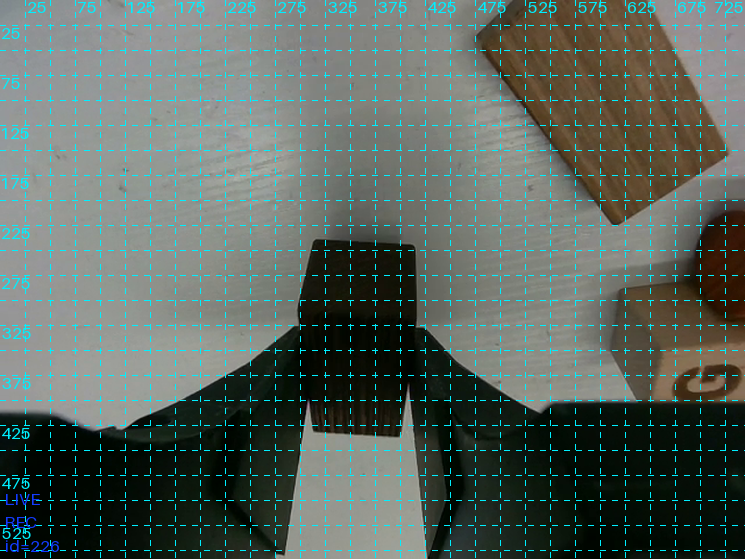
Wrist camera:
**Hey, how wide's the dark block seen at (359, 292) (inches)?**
Best guess: 1.2 inches.

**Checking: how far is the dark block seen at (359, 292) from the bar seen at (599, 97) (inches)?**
My estimate is 2.9 inches.

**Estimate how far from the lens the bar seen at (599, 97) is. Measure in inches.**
4.0 inches.

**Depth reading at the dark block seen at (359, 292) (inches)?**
4.7 inches from the camera.

